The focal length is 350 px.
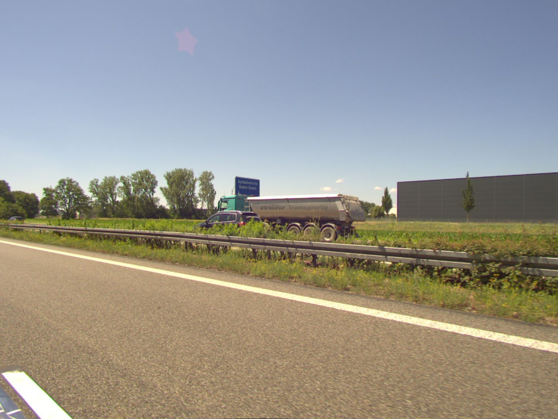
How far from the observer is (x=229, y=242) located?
419 inches

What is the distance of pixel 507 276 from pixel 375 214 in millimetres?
14248

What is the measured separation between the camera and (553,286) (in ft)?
19.4

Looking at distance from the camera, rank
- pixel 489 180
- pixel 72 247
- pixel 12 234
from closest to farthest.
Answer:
pixel 72 247
pixel 12 234
pixel 489 180

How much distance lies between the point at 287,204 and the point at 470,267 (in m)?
17.5

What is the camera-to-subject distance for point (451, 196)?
74.0 metres

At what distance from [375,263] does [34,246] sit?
1553 centimetres

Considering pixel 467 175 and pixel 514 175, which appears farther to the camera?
pixel 514 175

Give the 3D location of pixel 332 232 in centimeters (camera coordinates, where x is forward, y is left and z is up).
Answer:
(860, -129, -55)

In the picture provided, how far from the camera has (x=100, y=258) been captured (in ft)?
37.1

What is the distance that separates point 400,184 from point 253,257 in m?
76.0

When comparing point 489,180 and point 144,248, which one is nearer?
point 144,248

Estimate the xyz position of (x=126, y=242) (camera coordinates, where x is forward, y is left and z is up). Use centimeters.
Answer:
(1463, 655, -136)

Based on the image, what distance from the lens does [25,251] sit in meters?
13.8

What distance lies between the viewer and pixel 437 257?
6.97m

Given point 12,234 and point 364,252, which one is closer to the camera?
point 364,252

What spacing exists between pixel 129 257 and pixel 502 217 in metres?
74.2

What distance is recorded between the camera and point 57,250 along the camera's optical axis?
13.6 meters

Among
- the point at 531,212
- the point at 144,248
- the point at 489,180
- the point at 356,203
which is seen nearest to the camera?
the point at 144,248

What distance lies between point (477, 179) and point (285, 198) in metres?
61.4

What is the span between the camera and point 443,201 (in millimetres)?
74881

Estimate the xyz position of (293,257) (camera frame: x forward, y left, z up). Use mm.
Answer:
(9473, -394, -1275)

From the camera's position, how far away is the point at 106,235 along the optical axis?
1559cm
